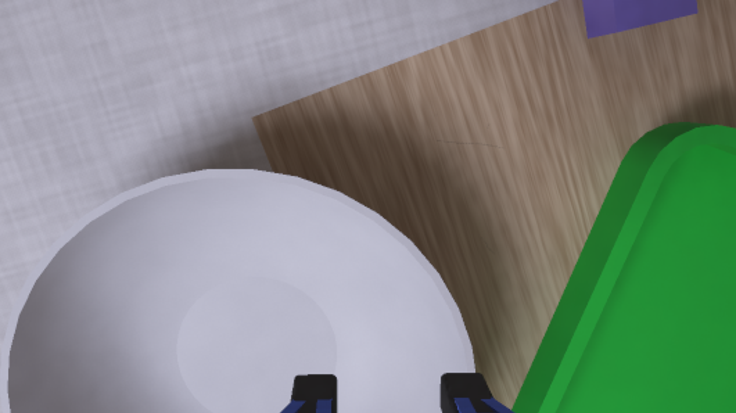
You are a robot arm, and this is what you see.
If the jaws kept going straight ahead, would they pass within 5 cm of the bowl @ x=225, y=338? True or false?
False.

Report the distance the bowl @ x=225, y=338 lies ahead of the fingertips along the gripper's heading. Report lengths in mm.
135 mm.

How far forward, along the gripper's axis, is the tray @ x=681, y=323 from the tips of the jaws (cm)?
14 cm.

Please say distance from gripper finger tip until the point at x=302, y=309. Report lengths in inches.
6 in.

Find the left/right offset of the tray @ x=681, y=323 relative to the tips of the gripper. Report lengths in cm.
14 cm to the right.

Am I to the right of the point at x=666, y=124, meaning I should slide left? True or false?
False.

